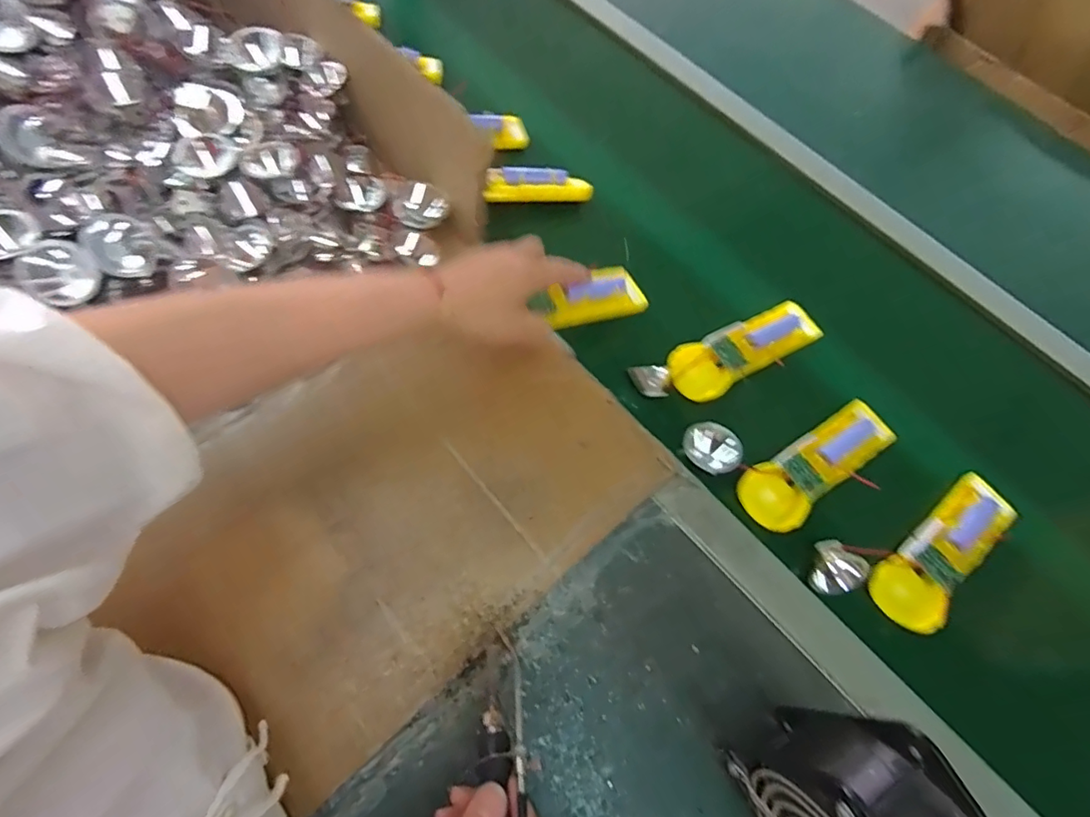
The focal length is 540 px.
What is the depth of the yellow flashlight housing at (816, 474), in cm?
46.8
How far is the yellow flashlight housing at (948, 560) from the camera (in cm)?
44.1
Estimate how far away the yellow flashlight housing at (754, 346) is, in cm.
51.0
